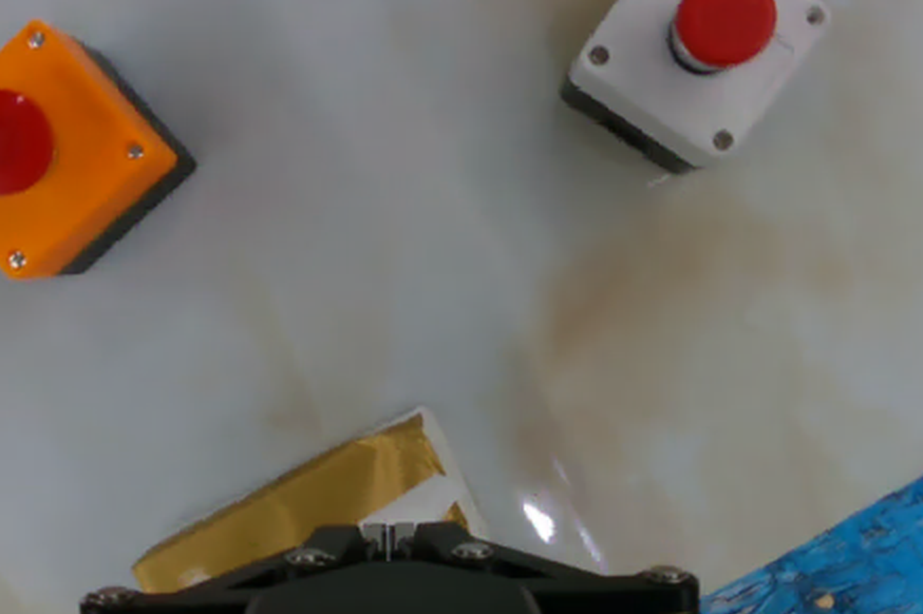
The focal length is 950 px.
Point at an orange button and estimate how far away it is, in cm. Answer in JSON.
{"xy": [41, 144], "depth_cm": 36.3}
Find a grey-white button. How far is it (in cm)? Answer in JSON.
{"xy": [700, 47], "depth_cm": 34.2}
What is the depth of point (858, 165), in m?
0.435
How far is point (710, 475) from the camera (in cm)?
44.1
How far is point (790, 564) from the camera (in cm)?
44.1
